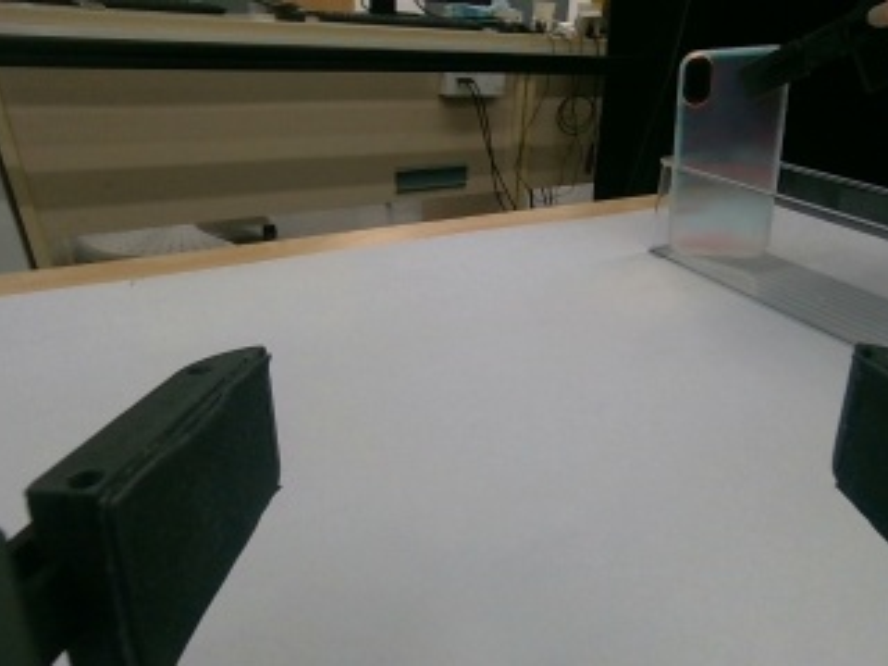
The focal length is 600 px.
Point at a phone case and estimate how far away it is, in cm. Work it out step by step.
Pixel: (728, 151)
Opposite edges: (721, 253), (735, 48)
Size in the image = sqrt((735 - 721)**2 + (253 - 48)**2) = 205 px
Physical size ~ 14.1 cm
Distance from the camera = focal length * physical size / size in the image = 600 * 14.1 / 205 = 41.3 cm
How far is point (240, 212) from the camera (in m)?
1.389
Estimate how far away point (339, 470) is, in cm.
23.5
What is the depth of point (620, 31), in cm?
145.0
